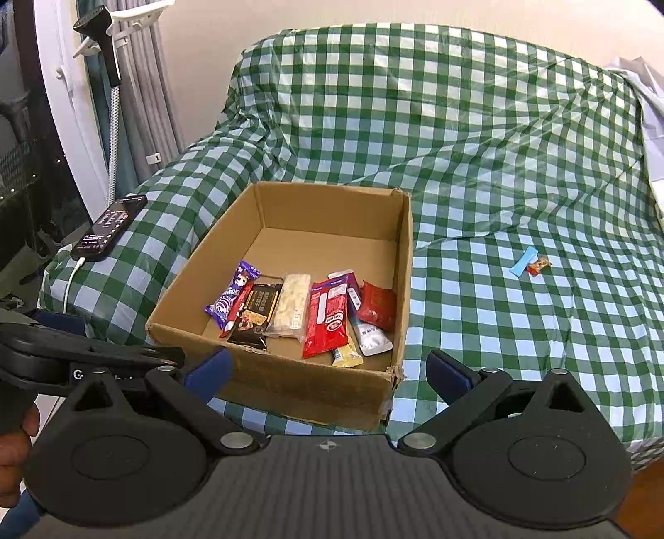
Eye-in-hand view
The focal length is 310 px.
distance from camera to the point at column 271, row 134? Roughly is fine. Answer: In camera coordinates, the point at column 271, row 134 has a depth of 72 centimetres.
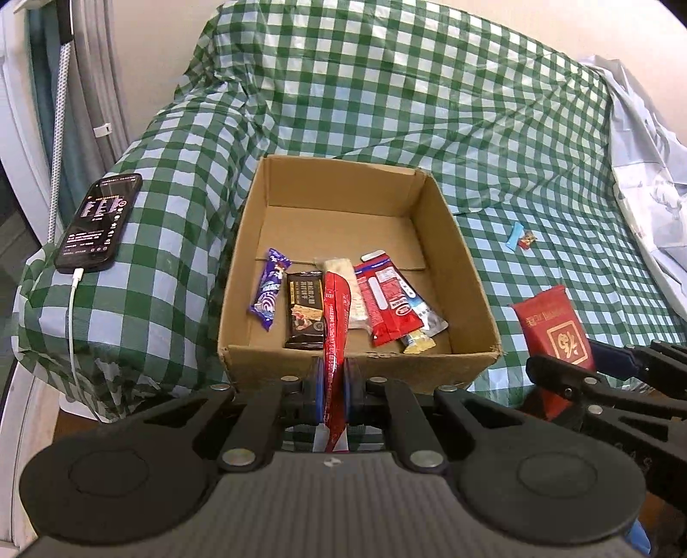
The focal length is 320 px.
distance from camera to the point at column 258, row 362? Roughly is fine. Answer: In camera coordinates, the point at column 258, row 362 has a depth of 27 centimetres.
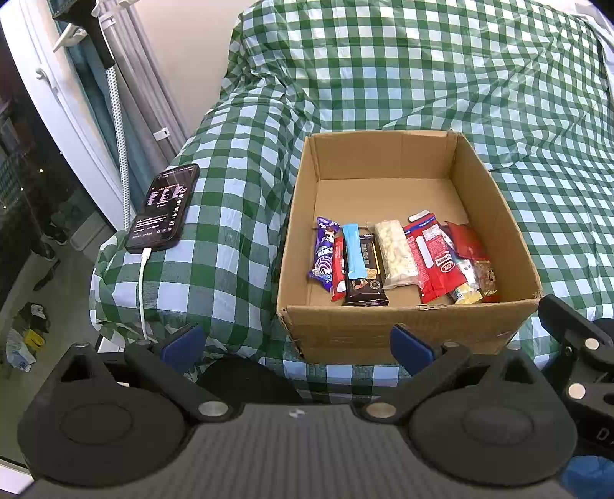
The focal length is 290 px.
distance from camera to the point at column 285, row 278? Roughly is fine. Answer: In camera coordinates, the point at column 285, row 278 has a depth of 28 centimetres.
